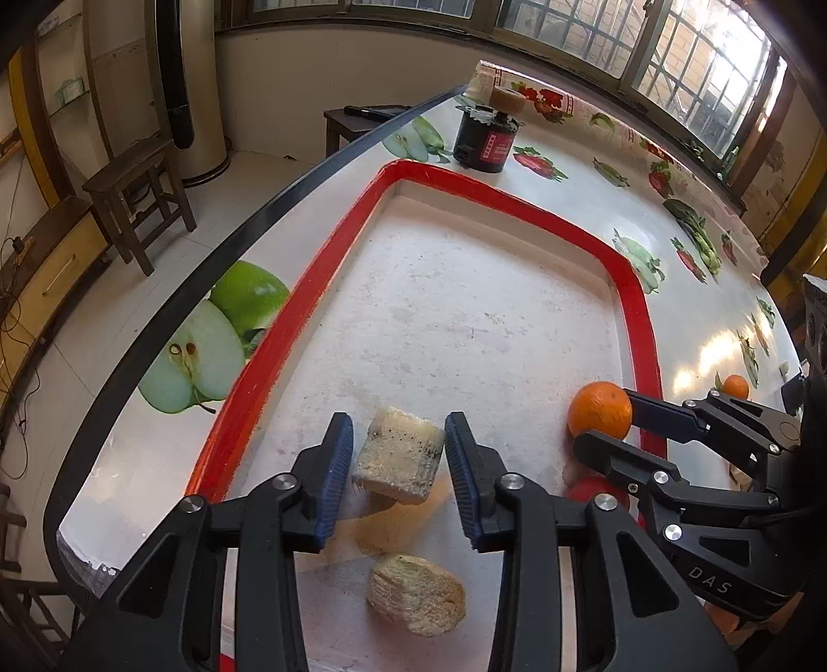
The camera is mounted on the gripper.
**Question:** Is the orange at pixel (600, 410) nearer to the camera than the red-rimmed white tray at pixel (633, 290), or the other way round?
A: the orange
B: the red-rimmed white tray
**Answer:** A

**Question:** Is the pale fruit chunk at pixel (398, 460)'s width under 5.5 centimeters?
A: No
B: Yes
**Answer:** B

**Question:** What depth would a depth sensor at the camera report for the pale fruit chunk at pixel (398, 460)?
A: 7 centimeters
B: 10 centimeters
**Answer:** B

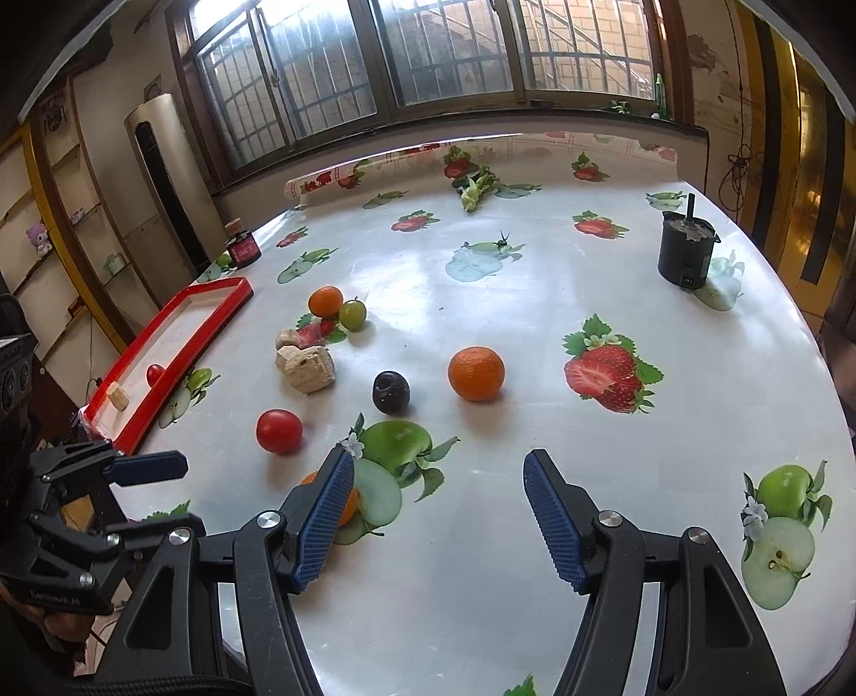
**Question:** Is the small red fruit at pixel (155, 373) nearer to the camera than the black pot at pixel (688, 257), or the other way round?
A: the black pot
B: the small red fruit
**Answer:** A

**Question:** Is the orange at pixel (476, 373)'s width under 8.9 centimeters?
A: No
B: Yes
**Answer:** B

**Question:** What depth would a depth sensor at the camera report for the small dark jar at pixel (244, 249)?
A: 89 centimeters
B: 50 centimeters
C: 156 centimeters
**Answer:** B

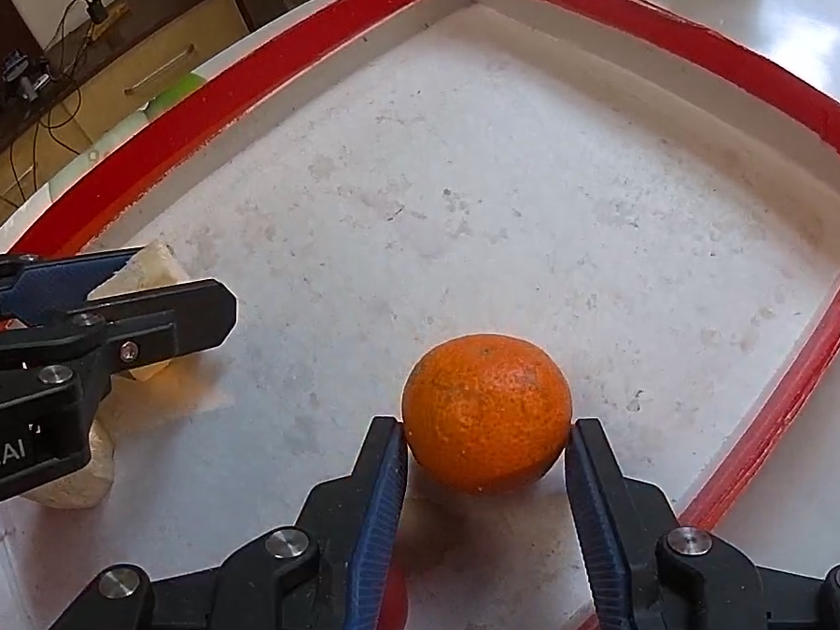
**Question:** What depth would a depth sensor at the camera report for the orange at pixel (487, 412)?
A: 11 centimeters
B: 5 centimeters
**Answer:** A

